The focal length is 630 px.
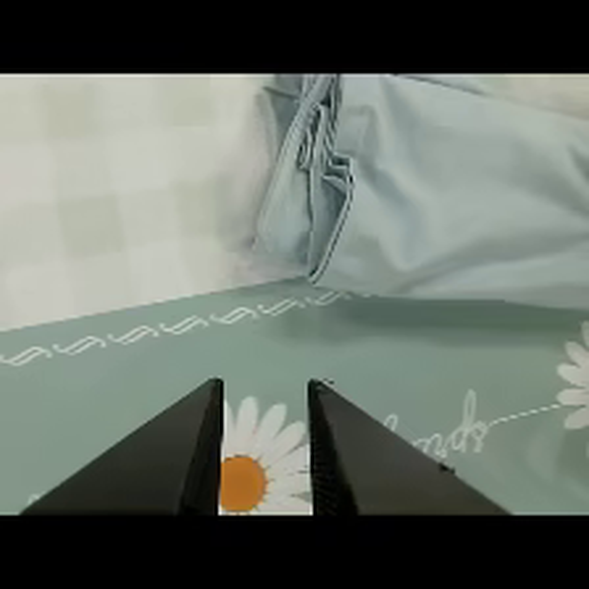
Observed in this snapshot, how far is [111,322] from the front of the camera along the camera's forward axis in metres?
0.41

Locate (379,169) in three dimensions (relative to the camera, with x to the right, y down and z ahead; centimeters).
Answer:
(7.8, -9.9, 46.4)

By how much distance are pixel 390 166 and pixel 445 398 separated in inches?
6.89

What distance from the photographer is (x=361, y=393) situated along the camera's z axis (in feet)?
1.47

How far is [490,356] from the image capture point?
18.64 inches

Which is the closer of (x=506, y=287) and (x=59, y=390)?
(x=59, y=390)

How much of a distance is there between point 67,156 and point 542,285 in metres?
0.36

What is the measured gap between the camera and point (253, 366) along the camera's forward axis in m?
0.43

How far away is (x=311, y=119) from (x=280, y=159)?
3.9 centimetres

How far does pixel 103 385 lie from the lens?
0.41m

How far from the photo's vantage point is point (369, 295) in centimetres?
45.6

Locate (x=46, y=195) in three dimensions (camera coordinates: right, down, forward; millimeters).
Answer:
(-148, -71, 411)

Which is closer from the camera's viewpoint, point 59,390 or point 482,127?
point 59,390

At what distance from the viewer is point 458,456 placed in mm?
461

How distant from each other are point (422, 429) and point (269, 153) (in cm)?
22.6

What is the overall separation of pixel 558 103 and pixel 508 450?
0.900 feet

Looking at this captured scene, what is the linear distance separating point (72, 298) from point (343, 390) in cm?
19.5

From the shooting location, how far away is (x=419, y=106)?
473 mm

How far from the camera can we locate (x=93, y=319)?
41.2 centimetres

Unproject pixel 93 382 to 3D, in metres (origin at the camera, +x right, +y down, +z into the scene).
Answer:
(-0.117, 0.051, 0.410)
